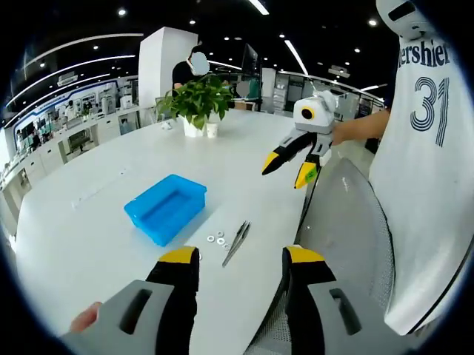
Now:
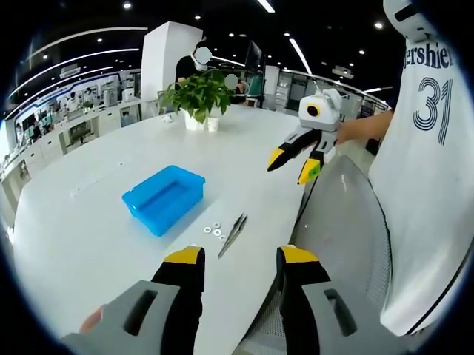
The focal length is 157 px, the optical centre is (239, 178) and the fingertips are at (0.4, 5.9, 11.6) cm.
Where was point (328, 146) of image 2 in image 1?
[323, 148]
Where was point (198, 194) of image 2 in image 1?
[199, 202]
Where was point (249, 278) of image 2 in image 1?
[254, 284]
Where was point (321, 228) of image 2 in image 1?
[324, 231]
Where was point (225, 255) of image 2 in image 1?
[229, 263]
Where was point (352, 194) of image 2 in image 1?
[354, 197]
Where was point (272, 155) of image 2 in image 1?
[267, 159]
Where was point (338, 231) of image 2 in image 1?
[340, 234]
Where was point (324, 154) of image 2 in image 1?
[320, 157]
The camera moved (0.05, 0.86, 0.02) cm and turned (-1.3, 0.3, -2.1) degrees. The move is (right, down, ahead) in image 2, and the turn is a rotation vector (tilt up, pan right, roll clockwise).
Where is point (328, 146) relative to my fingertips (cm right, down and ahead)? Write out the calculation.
Match in image 1: (323, 148)
Lens distortion: too large to triangulate
Depth by eye ~ 24.2 cm
Right of the camera ~ 15.9 cm
Down from the camera ~ -5.8 cm
Offset = (right, down, depth) - fingertips = (15.9, -5.8, 24.2) - (0.4, 5.9, 11.6) = (15.5, -11.7, 12.6) cm
Would the fingertips close on that exact spot? no
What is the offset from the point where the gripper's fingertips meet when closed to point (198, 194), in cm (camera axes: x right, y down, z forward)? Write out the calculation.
Match in image 1: (199, 202)
Lens distortion: small
Without the rotation = (199, 202) rotated by (1.3, -0.3, 2.1) degrees = (197, 197)
Parallax in y = 197 - 194 = 3 px, too small to triangulate
Depth by eye ~ 34.6 cm
Right of the camera ~ -9.3 cm
Down from the camera ~ 3.5 cm
Offset = (right, down, depth) - fingertips = (-9.3, 3.5, 34.6) - (0.4, 5.9, 11.6) = (-9.7, -2.4, 23.0) cm
Would the fingertips close on that exact spot? no
